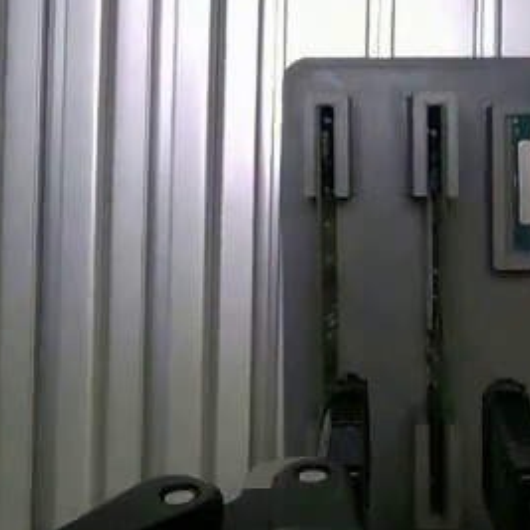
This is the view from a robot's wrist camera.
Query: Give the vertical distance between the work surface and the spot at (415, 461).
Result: Measured up from the work surface, the spot at (415, 461) is at 0.016 m.
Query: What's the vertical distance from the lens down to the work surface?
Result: The lens's height over the work surface is 0.284 m.
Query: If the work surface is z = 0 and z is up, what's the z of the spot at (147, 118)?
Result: The spot at (147, 118) is 0.000 m above the work surface.
